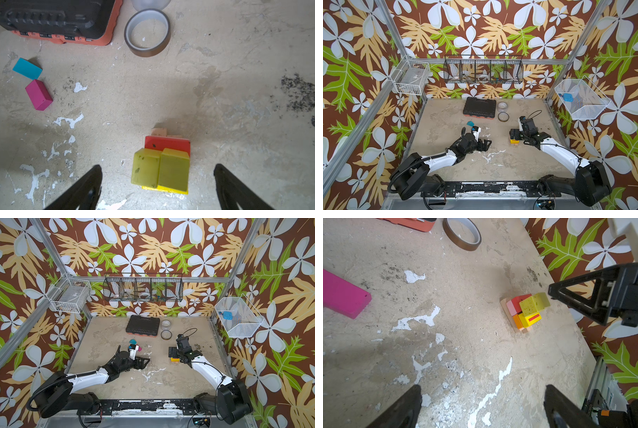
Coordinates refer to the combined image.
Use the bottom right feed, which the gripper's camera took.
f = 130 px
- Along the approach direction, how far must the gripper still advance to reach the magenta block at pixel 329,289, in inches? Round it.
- Something like 3 inches.
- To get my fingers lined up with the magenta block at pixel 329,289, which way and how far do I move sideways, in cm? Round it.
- Should be 15 centimetres left.
